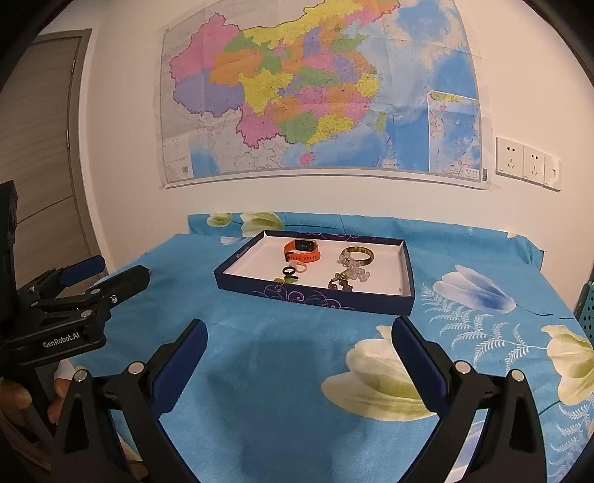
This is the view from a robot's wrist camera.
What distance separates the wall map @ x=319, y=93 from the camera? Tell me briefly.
It's 40.5 cm away.

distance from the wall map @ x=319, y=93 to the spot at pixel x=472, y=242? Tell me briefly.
Around 47.7 cm.

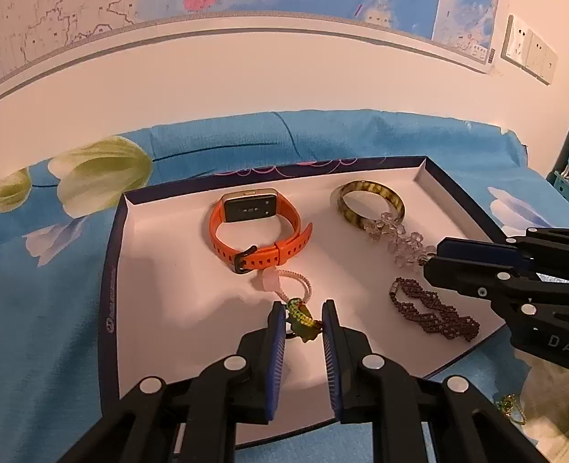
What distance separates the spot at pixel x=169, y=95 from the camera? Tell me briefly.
It's 23.8 cm away.

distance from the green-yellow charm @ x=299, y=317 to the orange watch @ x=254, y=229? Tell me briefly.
Around 11.2 cm.

